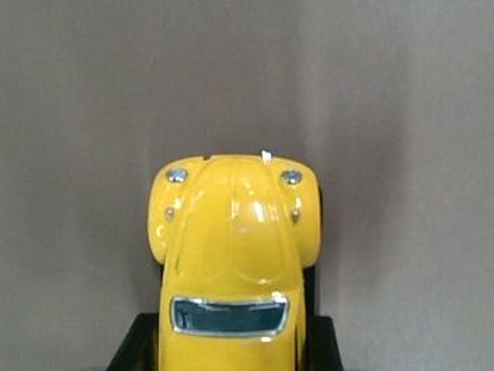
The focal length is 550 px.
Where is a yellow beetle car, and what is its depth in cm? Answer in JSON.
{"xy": [233, 219], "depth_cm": 13.3}
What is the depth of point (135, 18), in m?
0.156
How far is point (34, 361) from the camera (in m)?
0.169
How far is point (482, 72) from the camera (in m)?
0.153
